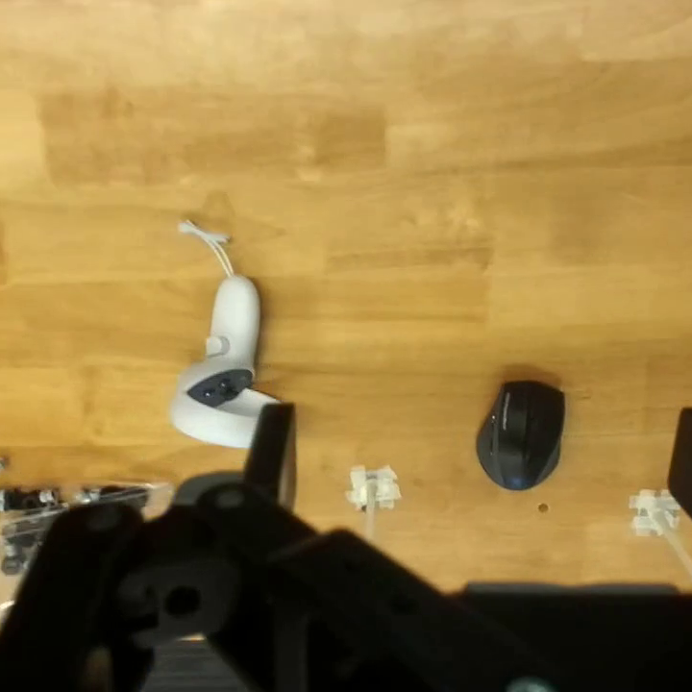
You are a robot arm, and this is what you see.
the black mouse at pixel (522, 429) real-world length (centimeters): 9.5
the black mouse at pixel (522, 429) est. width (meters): 0.067
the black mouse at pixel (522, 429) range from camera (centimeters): 59.3
